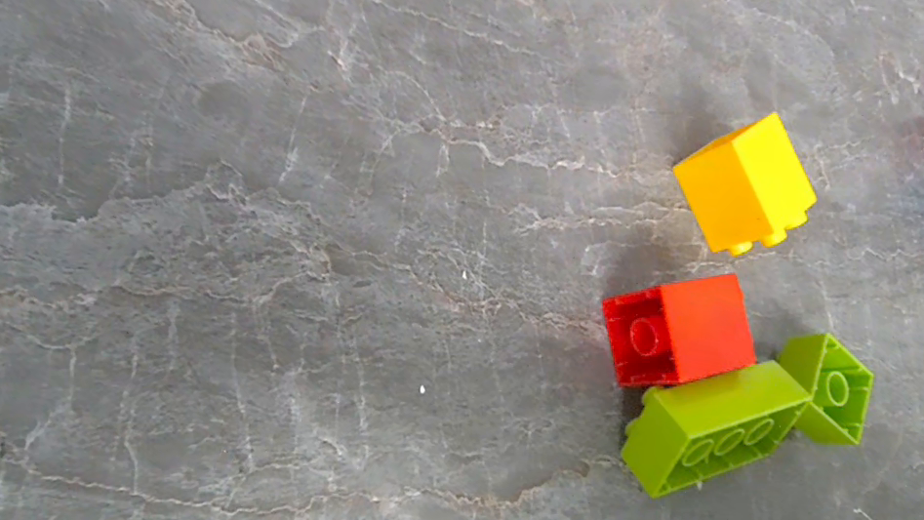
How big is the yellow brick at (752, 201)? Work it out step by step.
Actual size ≈ 4.5 cm
Edge pixels: (723, 136), (773, 246)
Apparent size = √((773 - 723)² + (246 - 136)²) = 121 px
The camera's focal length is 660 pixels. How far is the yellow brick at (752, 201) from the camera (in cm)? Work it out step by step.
Depth = focal length · actual size / apparent size = 660 · 4.5 / 121 = 24.5 cm
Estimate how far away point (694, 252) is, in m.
0.278
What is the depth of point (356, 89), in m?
0.222
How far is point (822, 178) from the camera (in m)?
0.324
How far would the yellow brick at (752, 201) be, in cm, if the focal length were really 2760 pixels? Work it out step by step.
Depth = focal length · actual size / apparent size = 2760 · 4.5 / 121 = 102.6 cm
